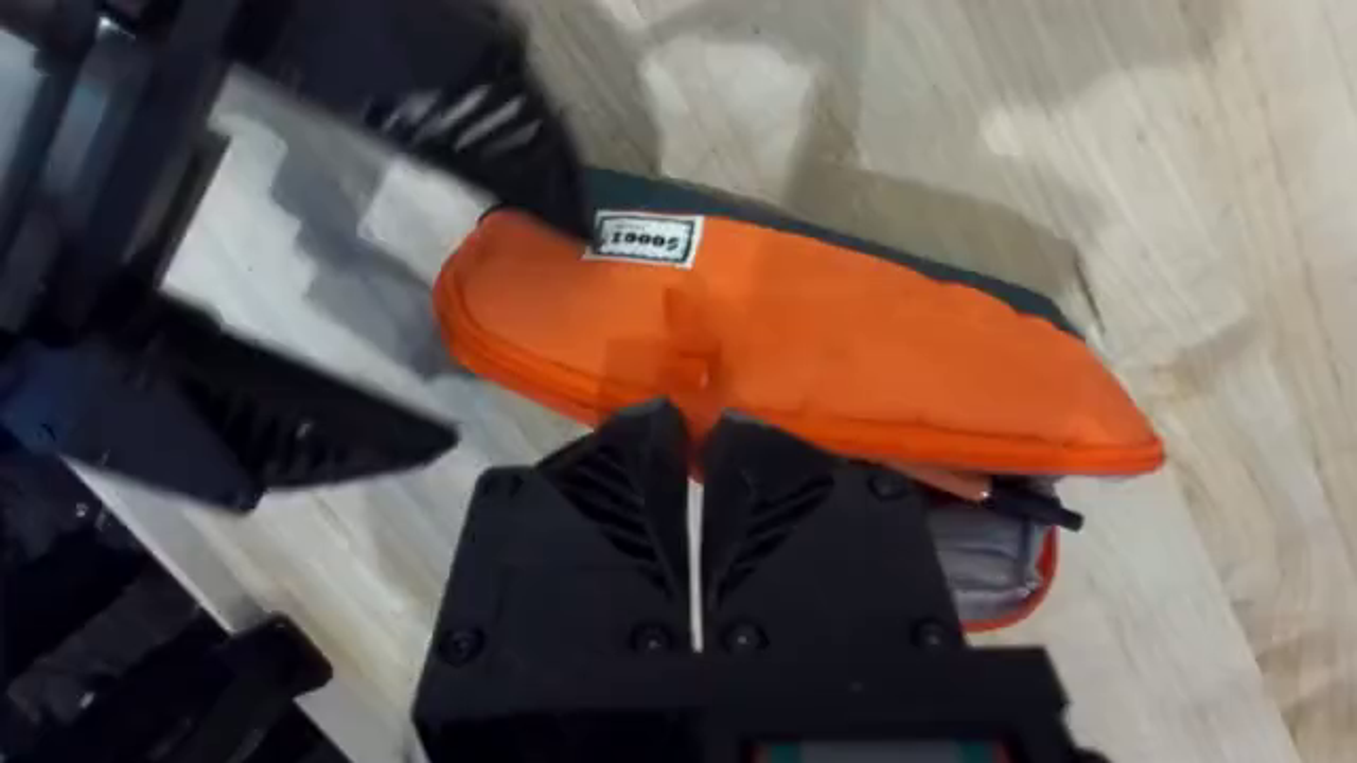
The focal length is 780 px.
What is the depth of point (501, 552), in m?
0.12
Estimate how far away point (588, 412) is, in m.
0.23
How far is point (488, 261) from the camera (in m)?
0.25
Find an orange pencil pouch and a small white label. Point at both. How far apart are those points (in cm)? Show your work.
Orange pencil pouch: pixel (724, 308), depth ≈ 23.5 cm
Small white label: pixel (639, 236), depth ≈ 25.3 cm
Difference in the image plane ≈ 3.7 cm
Depth difference = 25.3 - 23.5 = 1.8 cm
Straight-line distance = √(difference in the image plane² + depth difference²) = √(3.7² + 1.8²) = 4.1 cm
